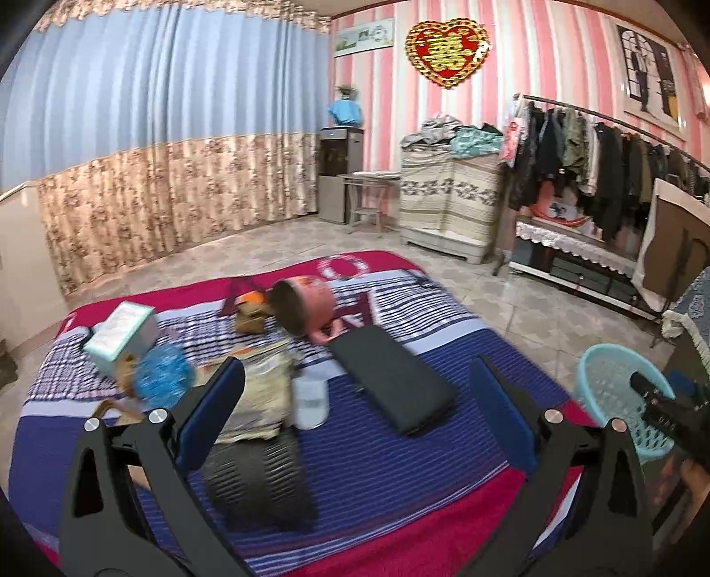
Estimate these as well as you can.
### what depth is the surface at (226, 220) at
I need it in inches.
92.1 in

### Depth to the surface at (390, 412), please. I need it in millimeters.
241 mm

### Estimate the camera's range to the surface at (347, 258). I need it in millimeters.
526 mm

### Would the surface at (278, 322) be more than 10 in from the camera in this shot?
yep

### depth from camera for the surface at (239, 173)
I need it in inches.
88.9 in

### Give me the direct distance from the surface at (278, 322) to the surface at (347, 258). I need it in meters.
0.212 m

